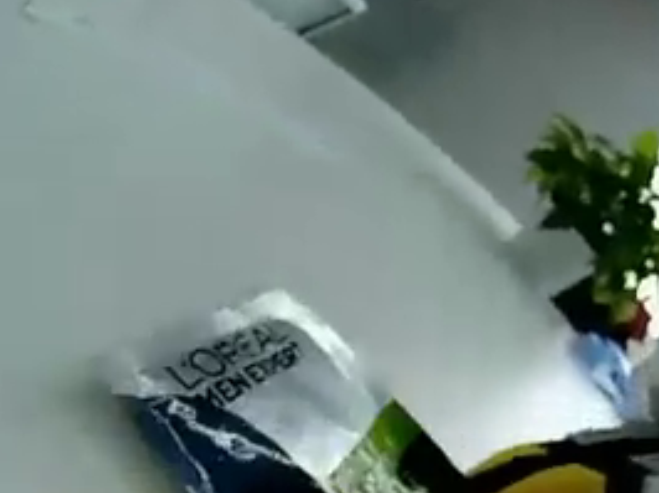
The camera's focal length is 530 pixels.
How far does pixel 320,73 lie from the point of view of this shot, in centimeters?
79.9 cm or so.
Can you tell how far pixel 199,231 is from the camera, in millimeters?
Roughly 202 mm from the viewpoint.
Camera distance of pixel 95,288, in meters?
It's 0.140 m away.
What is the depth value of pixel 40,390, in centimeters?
Maybe 10.3 cm.
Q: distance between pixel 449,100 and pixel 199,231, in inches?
Somewhere around 100.4 in.
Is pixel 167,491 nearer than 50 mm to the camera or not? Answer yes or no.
no
